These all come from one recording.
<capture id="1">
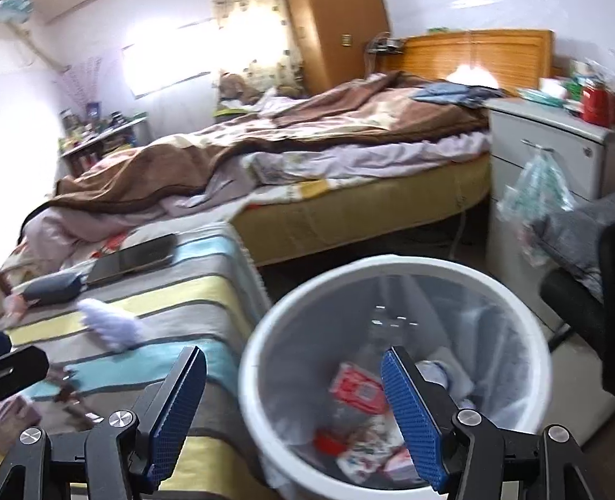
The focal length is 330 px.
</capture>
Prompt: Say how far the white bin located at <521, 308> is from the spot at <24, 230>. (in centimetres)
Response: 111.4 cm

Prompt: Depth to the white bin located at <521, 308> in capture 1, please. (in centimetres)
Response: 23.0 cm

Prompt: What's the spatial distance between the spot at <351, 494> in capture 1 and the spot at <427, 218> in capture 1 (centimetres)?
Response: 86.0 cm

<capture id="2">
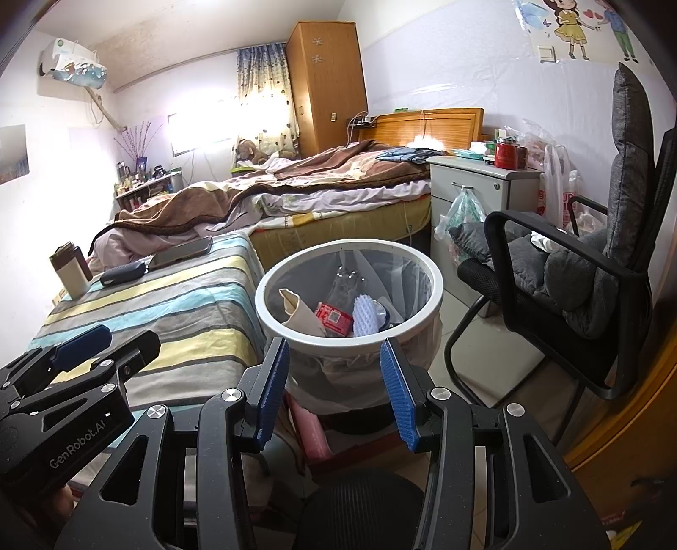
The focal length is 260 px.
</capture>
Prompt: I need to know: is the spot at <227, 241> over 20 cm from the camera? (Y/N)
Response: Y

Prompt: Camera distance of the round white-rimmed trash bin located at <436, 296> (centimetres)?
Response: 27.2 cm

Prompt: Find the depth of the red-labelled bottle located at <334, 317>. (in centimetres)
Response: 37.2 cm

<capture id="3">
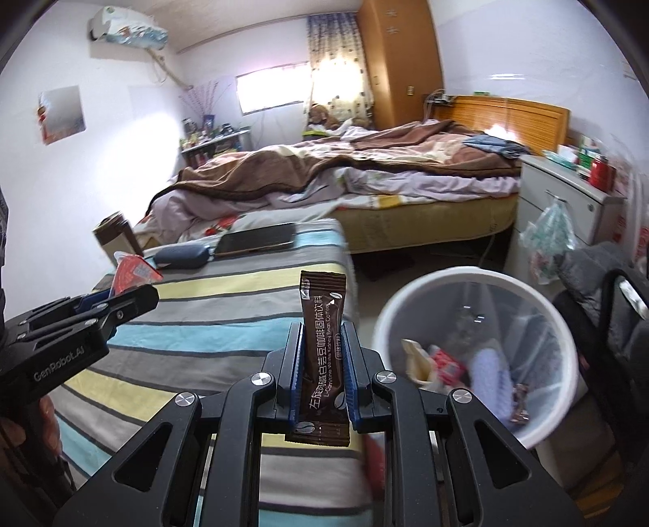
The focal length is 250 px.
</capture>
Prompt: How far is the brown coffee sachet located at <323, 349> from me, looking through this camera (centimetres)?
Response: 11.0 cm

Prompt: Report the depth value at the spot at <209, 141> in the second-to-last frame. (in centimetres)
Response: 239.6 cm

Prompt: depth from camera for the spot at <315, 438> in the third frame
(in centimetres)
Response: 8.3 cm

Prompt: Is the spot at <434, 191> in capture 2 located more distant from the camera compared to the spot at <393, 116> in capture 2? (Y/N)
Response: N

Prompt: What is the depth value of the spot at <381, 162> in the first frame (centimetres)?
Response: 88.1 cm

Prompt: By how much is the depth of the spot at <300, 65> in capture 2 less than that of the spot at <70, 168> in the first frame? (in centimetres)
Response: 38.3 cm

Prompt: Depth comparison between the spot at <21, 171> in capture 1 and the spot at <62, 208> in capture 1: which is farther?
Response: the spot at <21, 171> in capture 1

